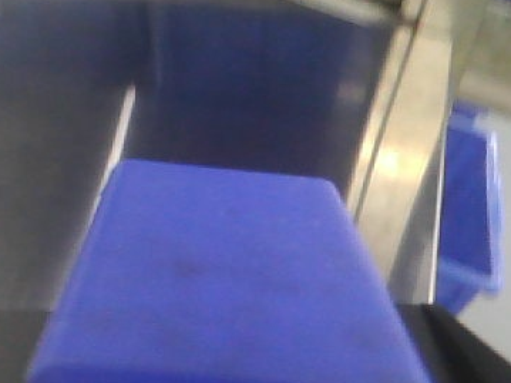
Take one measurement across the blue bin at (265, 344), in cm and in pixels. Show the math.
True size ≈ 3.9 cm
Opposite edges: (40, 344), (412, 344)
Size in the image = 412 − 40 = 372 px
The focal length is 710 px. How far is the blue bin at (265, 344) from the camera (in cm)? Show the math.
Distance from the camera = focal length × true size / size in the image = 710 × 3.9 / 372 = 7.4 cm
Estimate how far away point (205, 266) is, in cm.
9.0
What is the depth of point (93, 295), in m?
0.08
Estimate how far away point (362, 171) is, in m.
0.45
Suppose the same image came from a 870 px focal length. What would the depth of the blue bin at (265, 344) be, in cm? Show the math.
Distance from the camera = focal length × true size / size in the image = 870 × 3.9 / 372 = 9.1 cm
